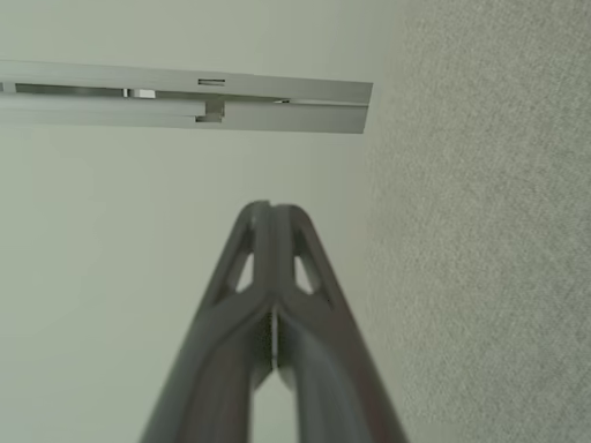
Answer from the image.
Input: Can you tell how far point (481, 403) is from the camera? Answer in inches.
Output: About 10.1in.
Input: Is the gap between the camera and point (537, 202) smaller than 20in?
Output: Yes.
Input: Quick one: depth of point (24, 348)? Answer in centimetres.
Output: About 74.2cm.
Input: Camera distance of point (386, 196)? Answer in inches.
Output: About 14.7in.
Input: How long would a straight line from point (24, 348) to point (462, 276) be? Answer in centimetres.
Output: About 65.5cm.
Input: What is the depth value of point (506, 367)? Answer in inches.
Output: About 9.4in.
